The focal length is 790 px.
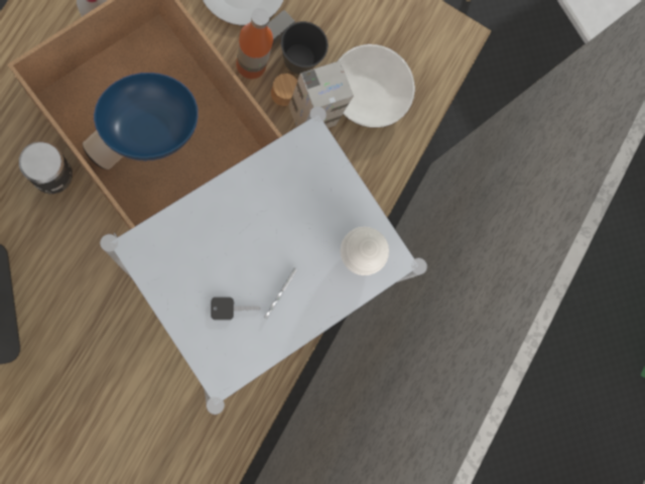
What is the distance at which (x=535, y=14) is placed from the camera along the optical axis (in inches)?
105.43

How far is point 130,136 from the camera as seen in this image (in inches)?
54.39

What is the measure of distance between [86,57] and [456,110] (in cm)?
141.0

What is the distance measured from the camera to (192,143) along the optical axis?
1.52 meters

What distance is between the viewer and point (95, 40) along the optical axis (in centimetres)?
145.0

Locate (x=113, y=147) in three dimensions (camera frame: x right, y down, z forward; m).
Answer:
(-0.347, -0.156, 1.315)

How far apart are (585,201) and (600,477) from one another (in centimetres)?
172.5

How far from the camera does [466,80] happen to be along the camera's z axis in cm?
260.8

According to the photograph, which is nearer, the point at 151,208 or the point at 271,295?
the point at 271,295

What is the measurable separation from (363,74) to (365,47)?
5.3 centimetres

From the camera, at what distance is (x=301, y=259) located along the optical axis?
92.7cm

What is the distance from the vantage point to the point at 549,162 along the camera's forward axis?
4.338 feet

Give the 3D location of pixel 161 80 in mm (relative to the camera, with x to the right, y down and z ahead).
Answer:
(-283, -284, 1395)

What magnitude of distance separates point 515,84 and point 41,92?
5.429ft

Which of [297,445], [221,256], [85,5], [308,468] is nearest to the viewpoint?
[221,256]

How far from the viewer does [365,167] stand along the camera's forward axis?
61.69 inches

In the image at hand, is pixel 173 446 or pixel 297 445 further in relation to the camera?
pixel 297 445
